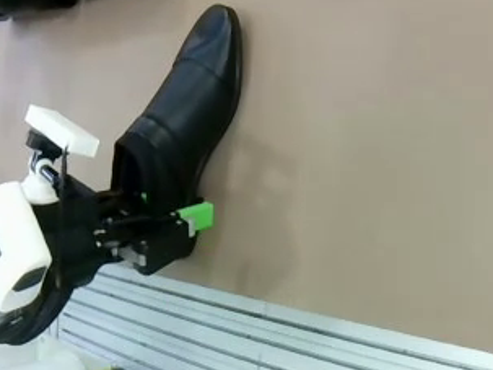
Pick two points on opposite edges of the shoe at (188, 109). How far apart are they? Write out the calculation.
Actual span ≈ 7.8 cm
Edge pixels: (155, 96), (227, 126)
Apparent span = sqrt((227 - 155)^2 + (126 - 96)^2) = 78 px
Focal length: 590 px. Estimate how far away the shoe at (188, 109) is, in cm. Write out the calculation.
Depth = focal length * actual span / apparent span = 590 * 7.8 / 78 = 59.0 cm
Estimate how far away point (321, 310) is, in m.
0.528
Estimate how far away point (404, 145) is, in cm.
47.6
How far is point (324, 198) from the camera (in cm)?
52.5
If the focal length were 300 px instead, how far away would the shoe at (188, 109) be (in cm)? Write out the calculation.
Depth = focal length * actual span / apparent span = 300 * 7.8 / 78 = 30.0 cm
